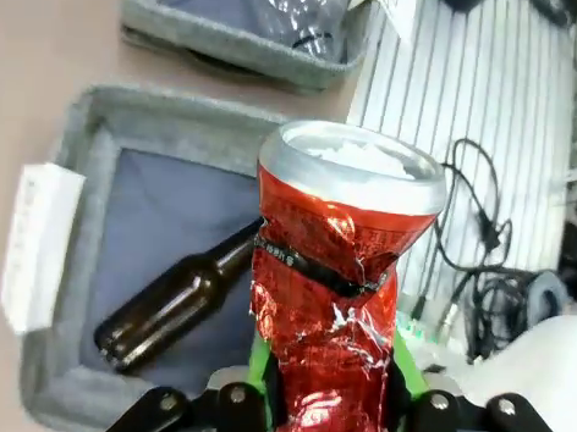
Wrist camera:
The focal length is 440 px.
Of the red can located at (335, 308) and the brown bottle located at (170, 308), nearest the camera position is the red can.
The distance of the brown bottle located at (170, 308) from the point at (28, 143) is about 21 centimeters.
The point at (501, 5) has a depth from the camera of 71 centimeters.
The BOTTLE basket located at (67, 148) has a depth from the camera of 31 centimeters.
The point at (160, 309) sits 35 centimeters from the camera.
The distance from the camera to the point at (102, 1) comes out to 39 centimeters.
The camera is separated from the point at (186, 84) by 42 centimeters.
